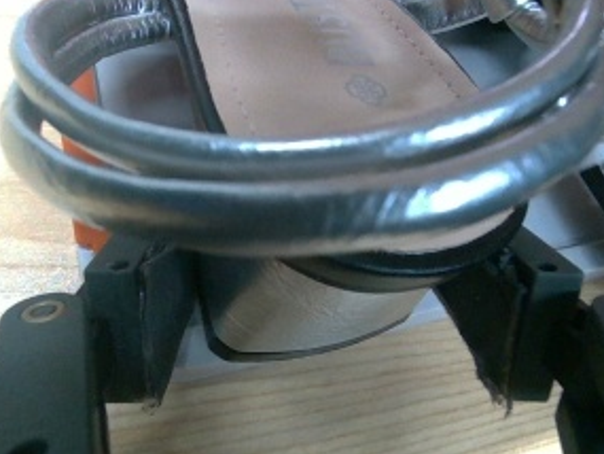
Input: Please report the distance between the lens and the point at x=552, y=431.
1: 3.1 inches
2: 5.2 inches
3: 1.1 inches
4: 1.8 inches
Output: 2
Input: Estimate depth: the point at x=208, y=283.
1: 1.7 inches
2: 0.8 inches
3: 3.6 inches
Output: 3
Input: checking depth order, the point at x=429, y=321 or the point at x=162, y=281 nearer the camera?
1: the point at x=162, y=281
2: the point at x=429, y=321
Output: 1
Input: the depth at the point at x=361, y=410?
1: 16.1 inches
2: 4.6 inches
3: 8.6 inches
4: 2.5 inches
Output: 2
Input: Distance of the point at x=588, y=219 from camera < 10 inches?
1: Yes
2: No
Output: 1
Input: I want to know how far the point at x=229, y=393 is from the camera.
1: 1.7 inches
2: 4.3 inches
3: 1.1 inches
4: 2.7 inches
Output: 2
